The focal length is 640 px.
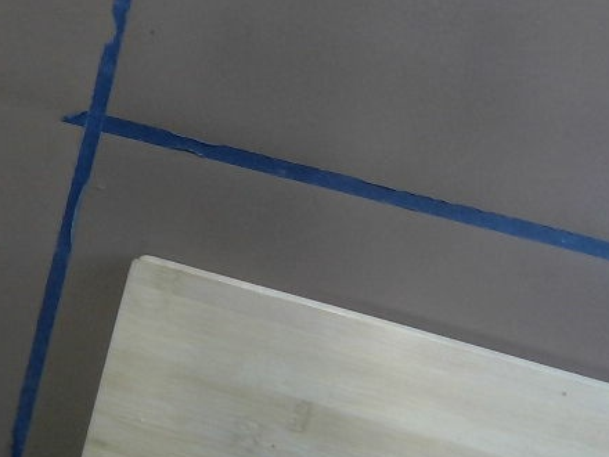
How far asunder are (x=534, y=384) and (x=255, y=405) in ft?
0.523

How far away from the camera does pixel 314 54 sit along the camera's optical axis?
0.371 metres

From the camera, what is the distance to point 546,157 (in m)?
0.366

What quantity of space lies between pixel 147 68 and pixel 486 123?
0.200m

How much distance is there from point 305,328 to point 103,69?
19.2cm

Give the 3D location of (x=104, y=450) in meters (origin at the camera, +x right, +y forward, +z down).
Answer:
(-0.116, 0.374, 0.129)

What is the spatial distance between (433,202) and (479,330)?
0.260 ft

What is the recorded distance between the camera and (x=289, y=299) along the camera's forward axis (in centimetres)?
36.6

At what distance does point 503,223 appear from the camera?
0.369 m

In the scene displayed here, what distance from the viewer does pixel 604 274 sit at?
0.367 meters

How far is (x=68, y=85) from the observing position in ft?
1.247

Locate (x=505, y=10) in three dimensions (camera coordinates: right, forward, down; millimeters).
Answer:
(115, 364, -125)

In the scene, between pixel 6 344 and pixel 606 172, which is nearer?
pixel 606 172

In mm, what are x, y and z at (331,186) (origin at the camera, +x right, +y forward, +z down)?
(16, 374, -25)

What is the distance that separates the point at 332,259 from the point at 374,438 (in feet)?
0.344

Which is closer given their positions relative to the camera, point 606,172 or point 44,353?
point 606,172

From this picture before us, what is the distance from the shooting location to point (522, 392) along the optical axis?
360 millimetres

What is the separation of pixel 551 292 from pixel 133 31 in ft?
0.943

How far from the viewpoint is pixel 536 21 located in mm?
363

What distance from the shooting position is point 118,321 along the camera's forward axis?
0.370m
